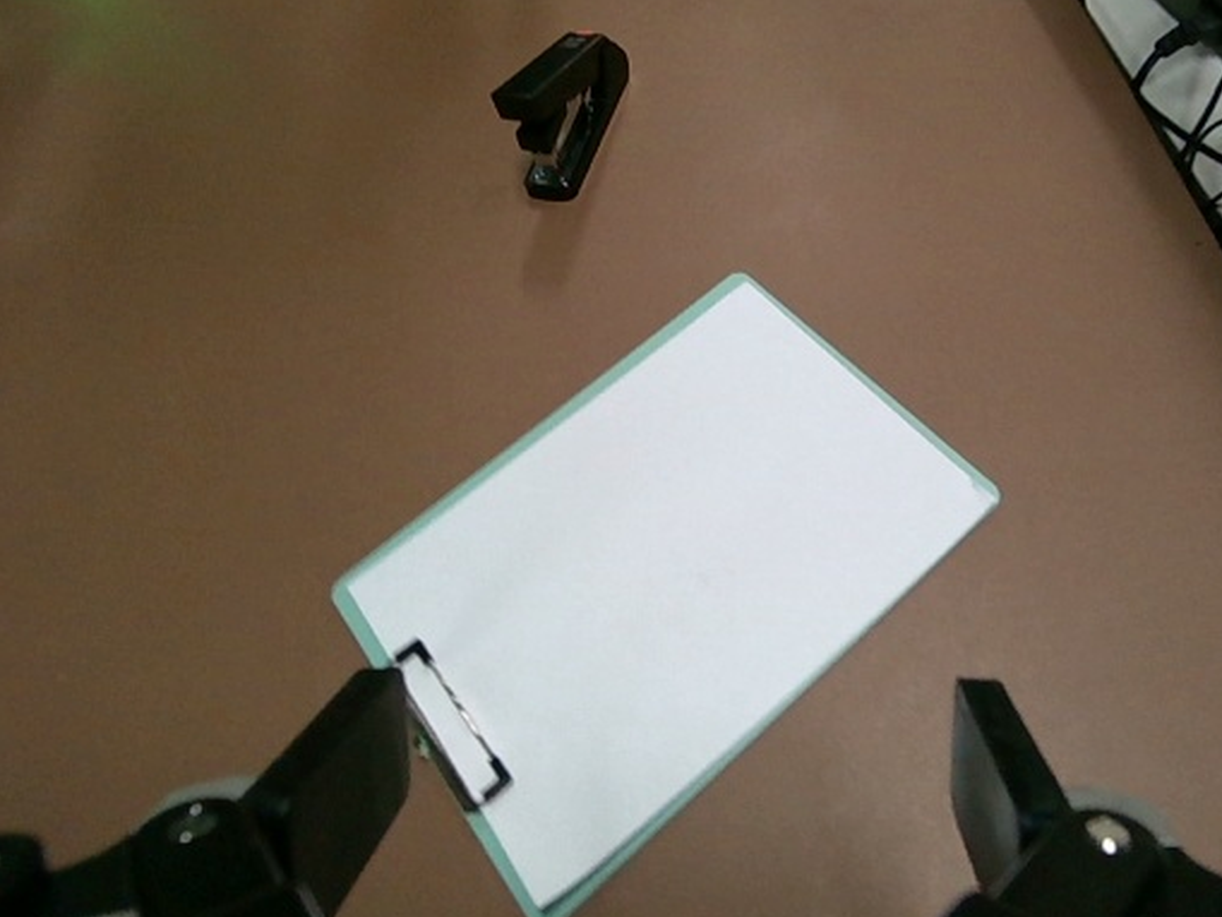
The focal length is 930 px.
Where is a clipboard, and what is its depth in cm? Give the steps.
Location: (630, 594)
Edges: (440, 762), (853, 367)
Span in the image = √((853 - 440)² + (762 - 367)²) = 571 px
Physical span ≈ 30.5 cm
Distance = focal length × physical span / span in the image = 930 × 30.5 / 571 = 49.7 cm
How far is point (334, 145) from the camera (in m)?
0.728
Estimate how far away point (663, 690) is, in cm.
46.7
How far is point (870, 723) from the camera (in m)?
0.446
